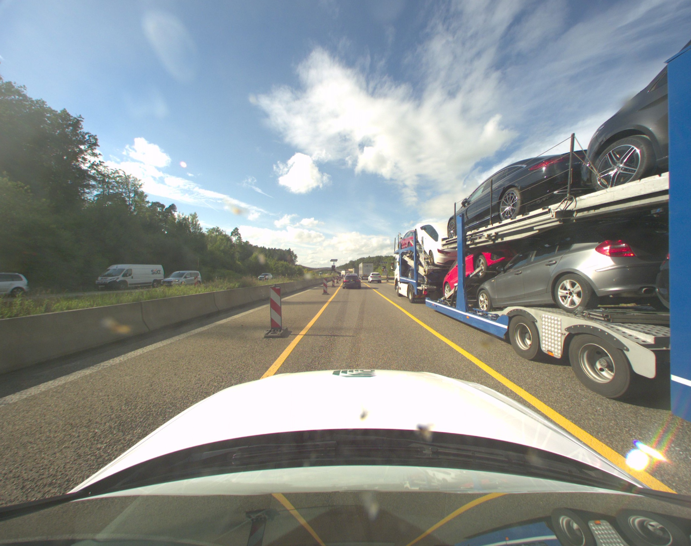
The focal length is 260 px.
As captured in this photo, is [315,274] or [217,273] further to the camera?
[217,273]

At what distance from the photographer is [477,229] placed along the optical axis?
6533mm

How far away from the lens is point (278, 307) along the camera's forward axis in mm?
6593

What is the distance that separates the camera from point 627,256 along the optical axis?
10.7 ft

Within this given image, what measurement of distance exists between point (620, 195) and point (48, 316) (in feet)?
29.9

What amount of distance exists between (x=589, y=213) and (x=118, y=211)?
135 ft

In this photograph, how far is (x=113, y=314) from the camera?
6040 mm

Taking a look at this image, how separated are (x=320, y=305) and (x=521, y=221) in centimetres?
923

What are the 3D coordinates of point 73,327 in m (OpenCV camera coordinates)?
(-5.54, 1.10, 5.18)

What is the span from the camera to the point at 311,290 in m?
22.3

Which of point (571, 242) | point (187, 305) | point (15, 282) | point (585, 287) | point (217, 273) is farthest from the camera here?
point (217, 273)

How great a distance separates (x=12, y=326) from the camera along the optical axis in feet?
14.0

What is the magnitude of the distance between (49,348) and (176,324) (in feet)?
10.3

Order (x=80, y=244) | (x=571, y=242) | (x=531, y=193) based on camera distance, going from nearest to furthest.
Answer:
(x=571, y=242) → (x=531, y=193) → (x=80, y=244)

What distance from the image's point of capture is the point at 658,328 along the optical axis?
297 centimetres

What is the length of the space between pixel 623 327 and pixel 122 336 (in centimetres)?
915

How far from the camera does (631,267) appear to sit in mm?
3252

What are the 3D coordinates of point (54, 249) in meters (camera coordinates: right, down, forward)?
(-26.95, -2.00, 23.55)

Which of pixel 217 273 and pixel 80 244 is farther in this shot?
pixel 217 273

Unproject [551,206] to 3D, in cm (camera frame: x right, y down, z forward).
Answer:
(318, -102, 408)

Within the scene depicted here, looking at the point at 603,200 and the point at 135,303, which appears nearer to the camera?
the point at 603,200

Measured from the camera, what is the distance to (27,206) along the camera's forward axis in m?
21.7

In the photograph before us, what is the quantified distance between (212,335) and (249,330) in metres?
1.00
